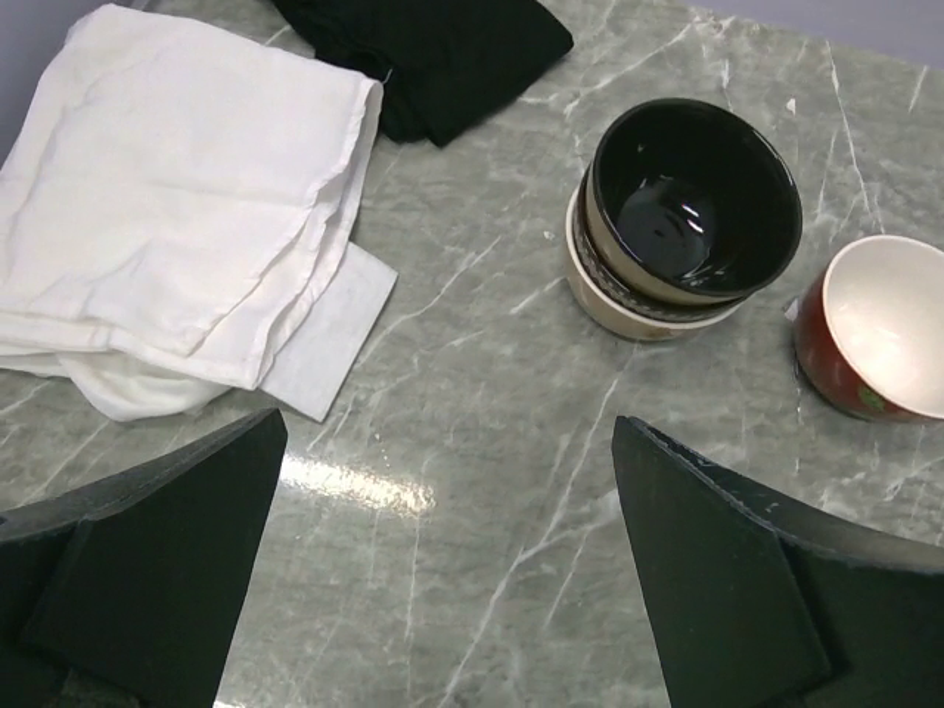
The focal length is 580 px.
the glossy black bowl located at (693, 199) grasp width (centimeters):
11.4
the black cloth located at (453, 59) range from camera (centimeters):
41.6
